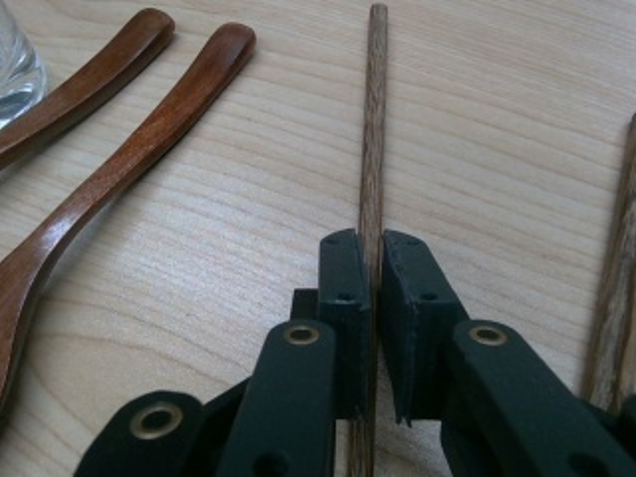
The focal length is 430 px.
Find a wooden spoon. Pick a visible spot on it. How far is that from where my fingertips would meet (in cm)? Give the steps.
Where the fingertips would meet: pixel (366, 263), depth: about 11.2 cm
Wooden spoon: pixel (140, 42), depth: about 15.2 cm
Forward = object depth - fingertip depth = 15.2 - 11.2 = 4.0 cm
Right of the fingertips: about -7.7 cm
Down from the fingertips: about -7.6 cm
Distance = sqrt(forward^2 + right^2 + down^2) = sqrt(4.0^2 + (-7.7)^2 + (-7.6)^2) = 11.5 cm
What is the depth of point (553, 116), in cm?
14.3
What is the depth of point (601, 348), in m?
0.103
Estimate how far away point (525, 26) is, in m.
0.164
